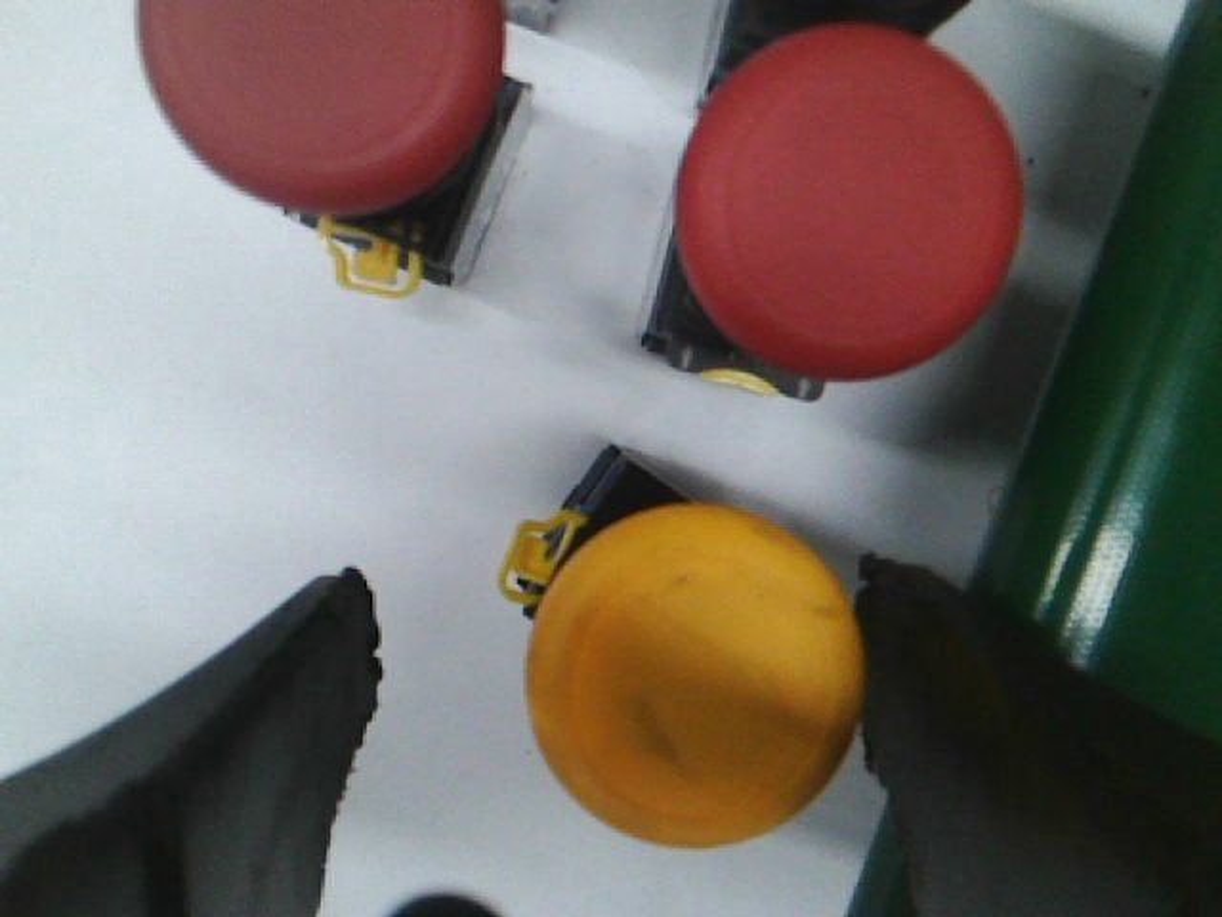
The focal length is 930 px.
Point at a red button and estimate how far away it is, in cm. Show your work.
Position in the image: (850, 214)
Edges: (678, 201), (1020, 201)
Span in the image = 1020 - 678 = 342 px
Actual span: about 3.8 cm
Depth = focal length * actual span / span in the image = 930 * 3.8 / 342 = 10.3 cm
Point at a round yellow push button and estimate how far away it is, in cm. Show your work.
Position in the image: (697, 667)
Edges: (695, 505), (695, 845)
Span in the image = 845 - 505 = 340 px
Actual span: about 3.8 cm
Depth = focal length * actual span / span in the image = 930 * 3.8 / 340 = 10.4 cm
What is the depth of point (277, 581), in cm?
17.5
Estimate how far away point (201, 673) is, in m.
0.091
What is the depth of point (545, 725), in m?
0.104
